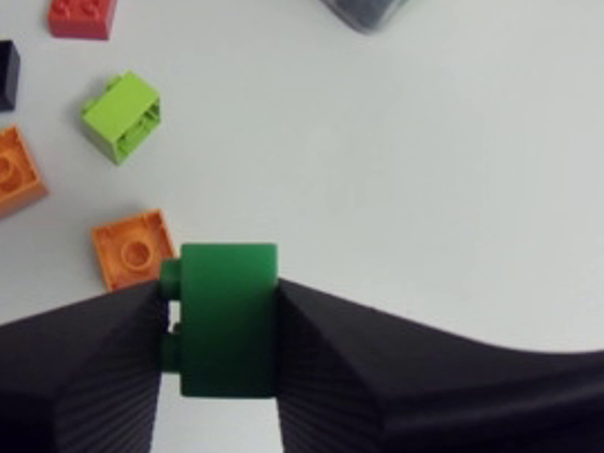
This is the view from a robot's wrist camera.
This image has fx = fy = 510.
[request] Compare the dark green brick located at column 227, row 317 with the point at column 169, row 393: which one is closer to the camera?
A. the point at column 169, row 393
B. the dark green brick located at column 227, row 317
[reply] B
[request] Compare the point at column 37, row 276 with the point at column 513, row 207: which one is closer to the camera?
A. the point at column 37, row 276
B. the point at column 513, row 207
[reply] A
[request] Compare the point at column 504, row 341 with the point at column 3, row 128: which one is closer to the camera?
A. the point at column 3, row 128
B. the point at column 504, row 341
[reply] A
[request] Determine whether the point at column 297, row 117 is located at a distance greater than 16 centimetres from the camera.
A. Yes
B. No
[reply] A
